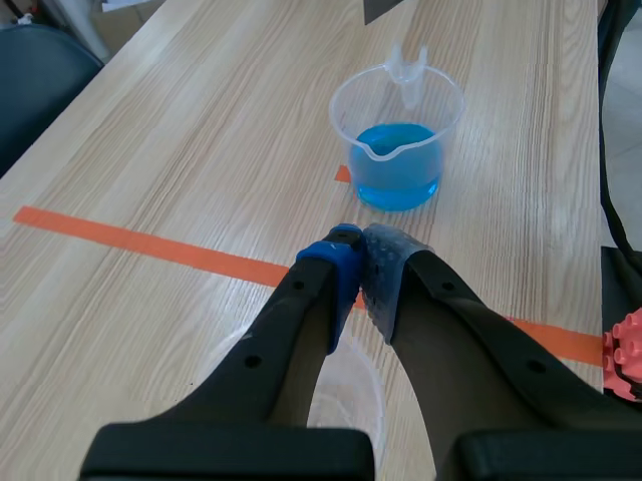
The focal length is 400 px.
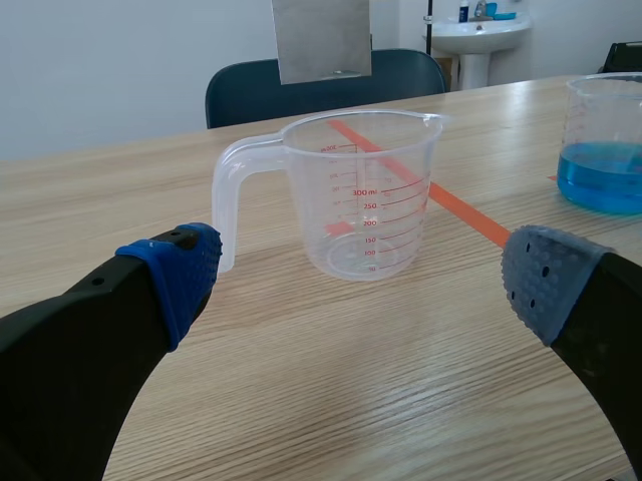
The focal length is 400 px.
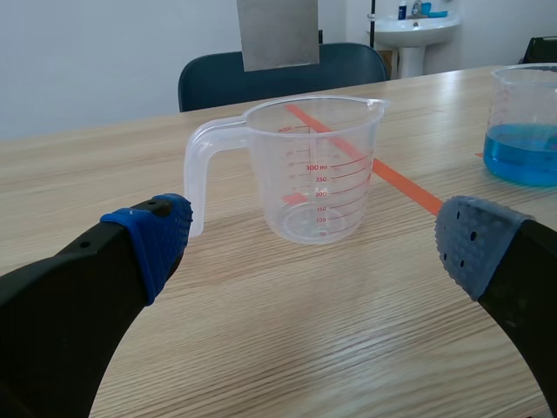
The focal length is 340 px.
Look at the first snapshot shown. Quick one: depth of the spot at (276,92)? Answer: Roughly 0.455 metres.
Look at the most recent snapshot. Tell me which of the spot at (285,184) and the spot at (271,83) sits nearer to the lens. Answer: The spot at (285,184).
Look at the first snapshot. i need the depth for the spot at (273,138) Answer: Roughly 0.411 metres.
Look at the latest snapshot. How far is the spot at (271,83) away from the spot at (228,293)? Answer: Roughly 0.589 metres.
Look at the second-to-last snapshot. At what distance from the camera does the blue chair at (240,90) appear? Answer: Roughly 0.685 metres.
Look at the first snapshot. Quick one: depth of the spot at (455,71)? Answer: Roughly 0.425 metres.
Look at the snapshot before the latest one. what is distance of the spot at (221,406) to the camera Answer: Roughly 0.174 metres.
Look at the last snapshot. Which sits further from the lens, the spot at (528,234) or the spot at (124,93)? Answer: The spot at (124,93).
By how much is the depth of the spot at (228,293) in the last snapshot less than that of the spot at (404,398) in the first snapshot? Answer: 0.045 metres.
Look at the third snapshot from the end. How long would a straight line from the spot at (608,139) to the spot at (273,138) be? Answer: Roughly 1.263 metres.
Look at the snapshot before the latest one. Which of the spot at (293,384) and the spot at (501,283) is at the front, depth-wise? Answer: The spot at (293,384).
